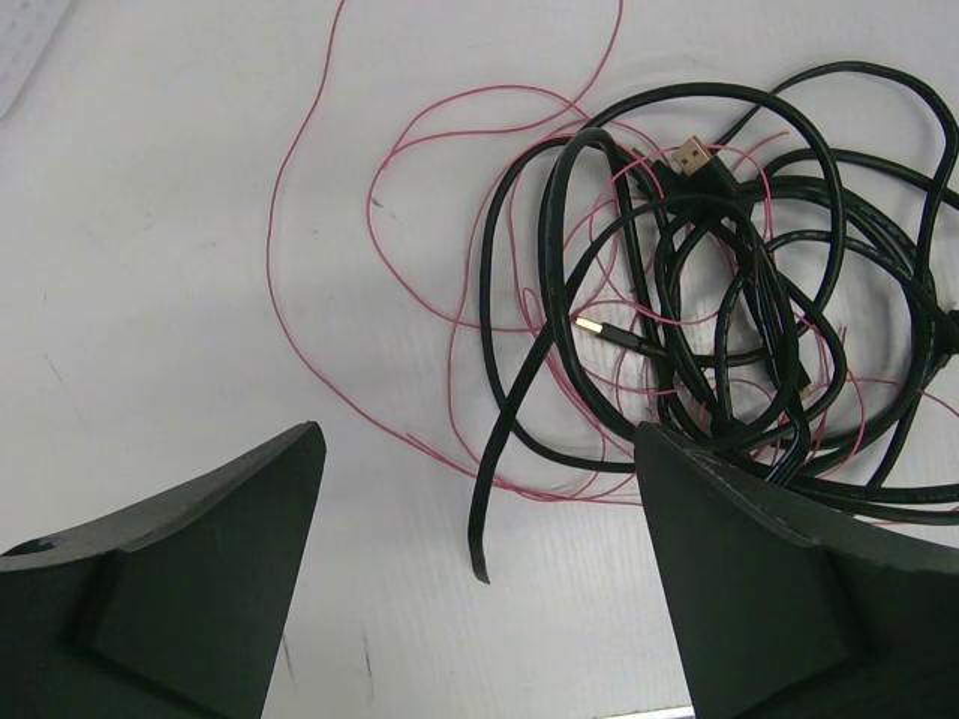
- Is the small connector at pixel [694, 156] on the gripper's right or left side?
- right
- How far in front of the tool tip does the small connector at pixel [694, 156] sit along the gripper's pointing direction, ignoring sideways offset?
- 5.6 inches
